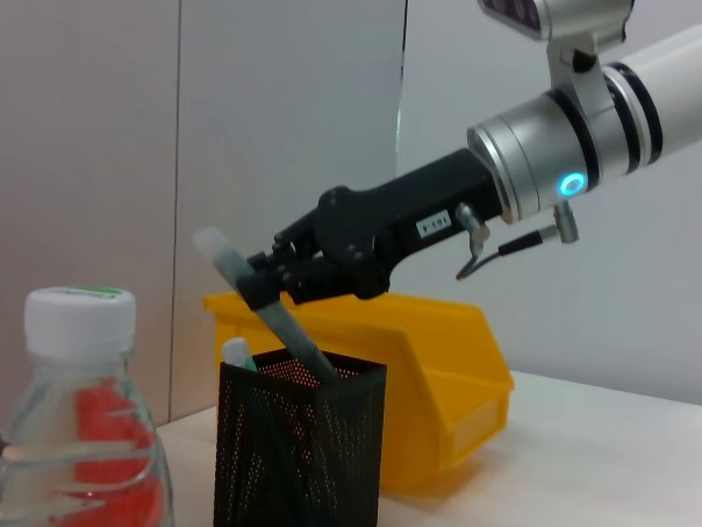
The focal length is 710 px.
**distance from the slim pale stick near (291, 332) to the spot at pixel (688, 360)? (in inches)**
approx. 22.5 in

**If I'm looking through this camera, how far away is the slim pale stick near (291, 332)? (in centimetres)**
approx. 40.0 cm

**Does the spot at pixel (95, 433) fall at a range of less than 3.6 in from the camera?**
no

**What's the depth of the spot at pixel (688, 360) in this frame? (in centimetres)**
approx. 79.5 cm

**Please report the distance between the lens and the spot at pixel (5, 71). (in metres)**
approx. 0.454 m

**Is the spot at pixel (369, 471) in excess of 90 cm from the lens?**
no

